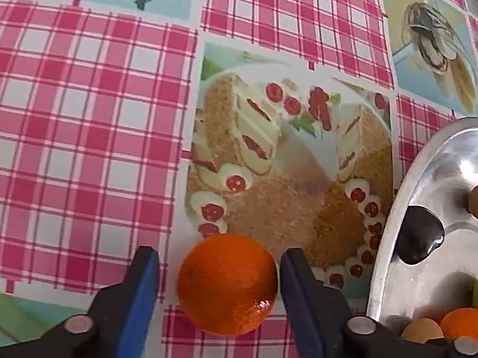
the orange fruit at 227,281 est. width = 1.3 inches
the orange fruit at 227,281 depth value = 4.4 inches
